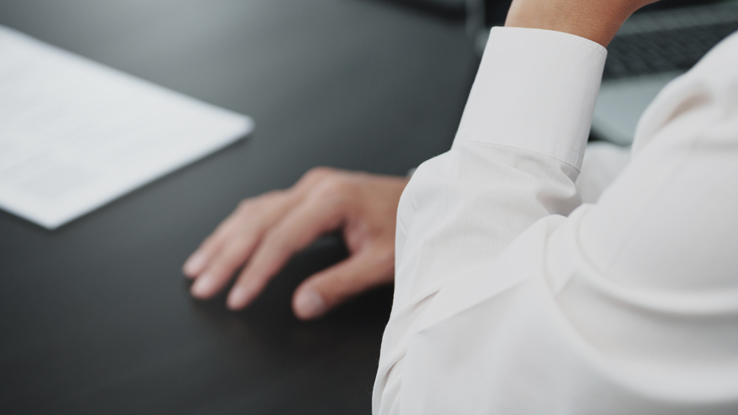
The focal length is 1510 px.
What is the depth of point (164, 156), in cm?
97.4
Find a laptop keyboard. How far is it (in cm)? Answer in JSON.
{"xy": [679, 36], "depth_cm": 111.1}
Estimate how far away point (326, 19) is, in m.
1.168
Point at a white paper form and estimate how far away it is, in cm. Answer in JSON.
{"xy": [10, 119], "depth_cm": 101.8}
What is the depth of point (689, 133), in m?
0.578
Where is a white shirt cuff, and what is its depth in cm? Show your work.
Pixel: (535, 92)
Endpoints: (457, 136), (604, 55)
Apparent span = sqrt((604 - 457)**2 + (136 - 55)**2) = 168 px
Real span ~ 7.6 cm
Depth = focal length * real span / apparent span = 1510 * 7.6 / 168 = 68.3 cm
